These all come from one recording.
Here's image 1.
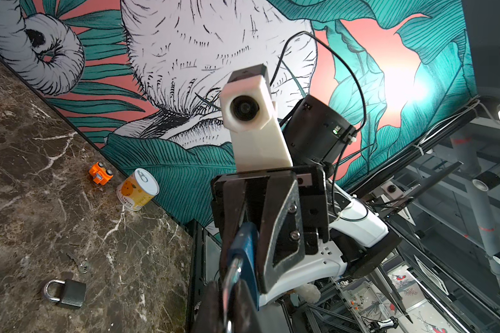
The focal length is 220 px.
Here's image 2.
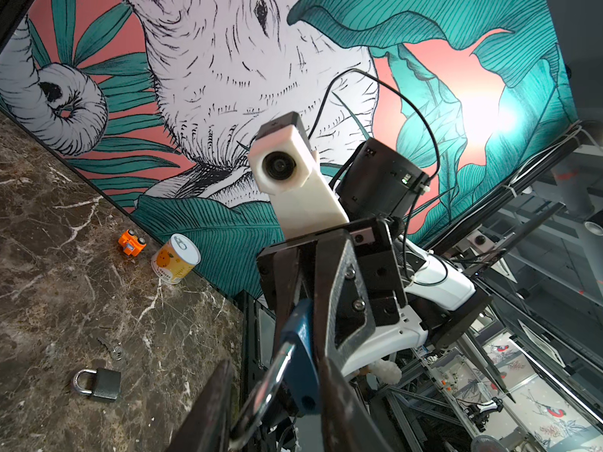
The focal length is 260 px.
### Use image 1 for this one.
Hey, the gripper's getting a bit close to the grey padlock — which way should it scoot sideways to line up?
left

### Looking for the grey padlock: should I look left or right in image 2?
left

